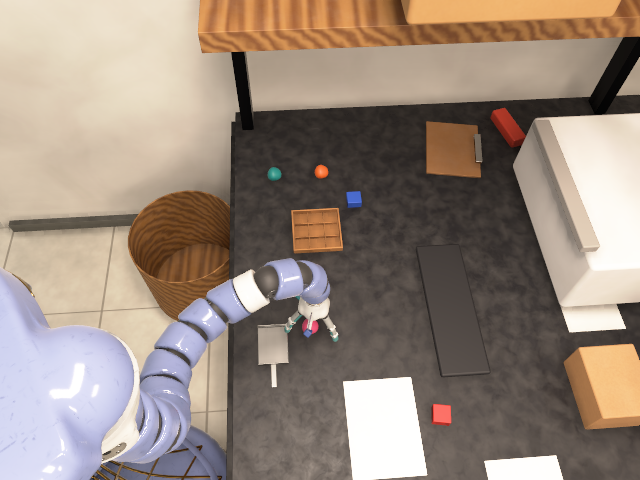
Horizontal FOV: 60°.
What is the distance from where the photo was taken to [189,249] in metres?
2.758

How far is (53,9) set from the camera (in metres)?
1.832

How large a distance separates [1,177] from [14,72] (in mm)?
657

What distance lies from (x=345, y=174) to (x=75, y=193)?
138.2 centimetres

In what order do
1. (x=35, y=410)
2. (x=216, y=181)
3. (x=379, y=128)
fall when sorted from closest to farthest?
(x=35, y=410) < (x=379, y=128) < (x=216, y=181)

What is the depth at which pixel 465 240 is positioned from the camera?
1895 millimetres

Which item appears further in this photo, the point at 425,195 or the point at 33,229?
the point at 33,229

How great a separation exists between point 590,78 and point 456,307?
3.991 feet

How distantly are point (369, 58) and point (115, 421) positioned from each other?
1690 mm

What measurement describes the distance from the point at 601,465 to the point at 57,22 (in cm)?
215.2

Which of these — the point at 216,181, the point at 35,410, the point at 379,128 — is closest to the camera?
the point at 35,410

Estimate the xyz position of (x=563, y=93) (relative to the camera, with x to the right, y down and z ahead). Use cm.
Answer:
(101.5, -61.0, 232.4)

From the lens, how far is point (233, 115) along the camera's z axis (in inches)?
90.14

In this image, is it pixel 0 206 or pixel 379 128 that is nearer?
pixel 379 128

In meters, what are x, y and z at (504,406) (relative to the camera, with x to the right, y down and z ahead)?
(0.527, 0.475, 1.592)

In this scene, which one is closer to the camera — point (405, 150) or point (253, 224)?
point (253, 224)

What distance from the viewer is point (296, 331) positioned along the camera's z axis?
1.708m

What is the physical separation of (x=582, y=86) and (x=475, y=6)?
1.474m

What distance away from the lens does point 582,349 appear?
156.1 cm

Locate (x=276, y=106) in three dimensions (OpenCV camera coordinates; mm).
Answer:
(-177, -542, 2265)

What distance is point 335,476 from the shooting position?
1.486 meters

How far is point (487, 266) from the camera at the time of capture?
184.1 centimetres

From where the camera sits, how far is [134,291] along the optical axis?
263.8cm
